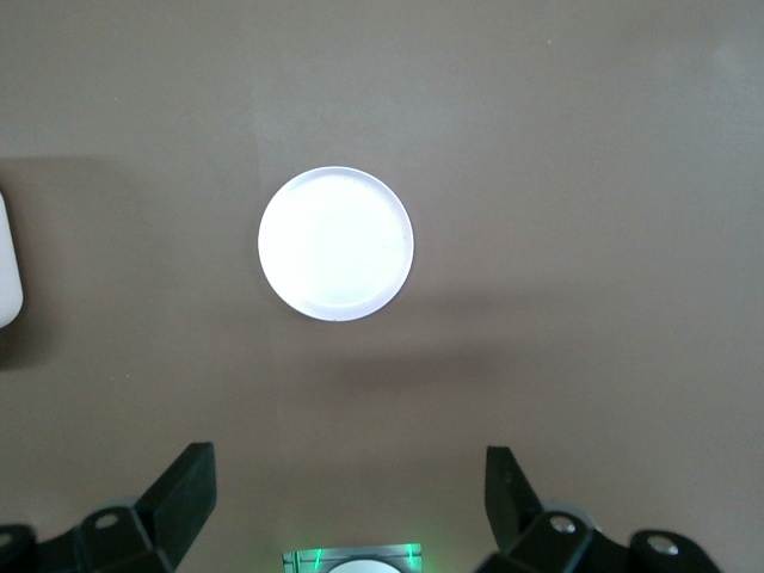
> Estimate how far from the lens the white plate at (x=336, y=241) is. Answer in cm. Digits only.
56.9
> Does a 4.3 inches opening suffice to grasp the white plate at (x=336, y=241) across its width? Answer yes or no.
No
